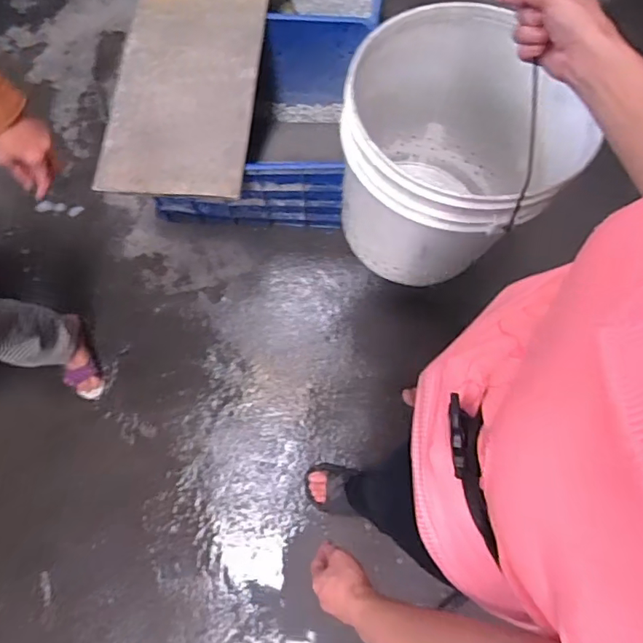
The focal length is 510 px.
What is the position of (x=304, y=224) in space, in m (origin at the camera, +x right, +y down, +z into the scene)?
(-0.049, -0.272, 1.384)

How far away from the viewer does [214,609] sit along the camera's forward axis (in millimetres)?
1223

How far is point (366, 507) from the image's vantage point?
126.4cm

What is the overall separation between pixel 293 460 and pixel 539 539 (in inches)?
43.52

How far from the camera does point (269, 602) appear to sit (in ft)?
4.011

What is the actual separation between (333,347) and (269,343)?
0.169 metres

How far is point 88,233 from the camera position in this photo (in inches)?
56.52

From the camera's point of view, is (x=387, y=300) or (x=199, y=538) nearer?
(x=199, y=538)

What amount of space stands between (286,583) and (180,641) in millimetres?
266

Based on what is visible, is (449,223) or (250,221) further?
(250,221)

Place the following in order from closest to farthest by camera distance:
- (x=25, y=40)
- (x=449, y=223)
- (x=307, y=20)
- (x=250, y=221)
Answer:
(x=449, y=223) → (x=307, y=20) → (x=250, y=221) → (x=25, y=40)

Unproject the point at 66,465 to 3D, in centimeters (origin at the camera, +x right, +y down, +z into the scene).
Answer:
(-64.5, 35.8, 128.0)

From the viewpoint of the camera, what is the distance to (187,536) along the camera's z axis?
126.0 centimetres

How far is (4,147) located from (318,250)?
3.011 ft

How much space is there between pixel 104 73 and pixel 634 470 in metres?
1.804

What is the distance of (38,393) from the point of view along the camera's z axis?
1.567 meters

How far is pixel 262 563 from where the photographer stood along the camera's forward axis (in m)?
1.238

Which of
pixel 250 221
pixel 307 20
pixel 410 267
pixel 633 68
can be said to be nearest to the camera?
pixel 633 68

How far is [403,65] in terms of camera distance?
757mm

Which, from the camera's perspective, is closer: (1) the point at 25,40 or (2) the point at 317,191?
(2) the point at 317,191

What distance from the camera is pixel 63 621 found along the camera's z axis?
1.220 meters

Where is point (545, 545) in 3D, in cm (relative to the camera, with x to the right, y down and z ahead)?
(9.2, 9.1, 23.2)

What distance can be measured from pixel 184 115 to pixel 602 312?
104.3 centimetres
